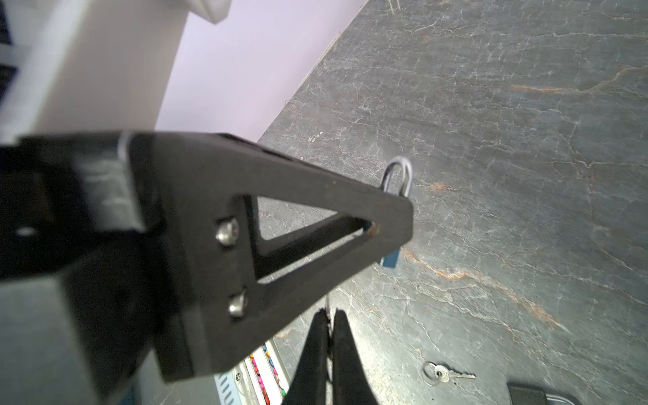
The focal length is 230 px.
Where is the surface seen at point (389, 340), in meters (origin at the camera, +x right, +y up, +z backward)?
(0.080, -0.174, -0.290)

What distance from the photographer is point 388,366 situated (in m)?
0.281

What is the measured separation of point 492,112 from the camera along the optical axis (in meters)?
0.323

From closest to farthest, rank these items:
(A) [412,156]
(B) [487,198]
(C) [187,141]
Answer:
1. (C) [187,141]
2. (B) [487,198]
3. (A) [412,156]

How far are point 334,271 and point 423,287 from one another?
259 mm

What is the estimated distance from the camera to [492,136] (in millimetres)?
312

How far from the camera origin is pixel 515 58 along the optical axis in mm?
333

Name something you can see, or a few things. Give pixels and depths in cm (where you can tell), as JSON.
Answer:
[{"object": "thin metal key", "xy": [327, 304]}, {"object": "blue padlock", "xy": [390, 261], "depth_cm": 9.3}]

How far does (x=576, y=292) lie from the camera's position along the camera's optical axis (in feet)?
0.739

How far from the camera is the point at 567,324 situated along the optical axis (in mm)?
221

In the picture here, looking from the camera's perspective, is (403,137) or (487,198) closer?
(487,198)

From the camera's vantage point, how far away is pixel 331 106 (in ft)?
1.618

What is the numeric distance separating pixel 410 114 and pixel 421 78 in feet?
0.228

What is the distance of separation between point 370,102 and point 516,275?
34.0 centimetres

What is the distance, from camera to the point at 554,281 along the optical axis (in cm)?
23.6

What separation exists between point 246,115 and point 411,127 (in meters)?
0.399

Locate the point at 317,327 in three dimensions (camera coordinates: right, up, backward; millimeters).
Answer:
(-4, -44, -80)

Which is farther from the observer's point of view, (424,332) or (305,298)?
(424,332)
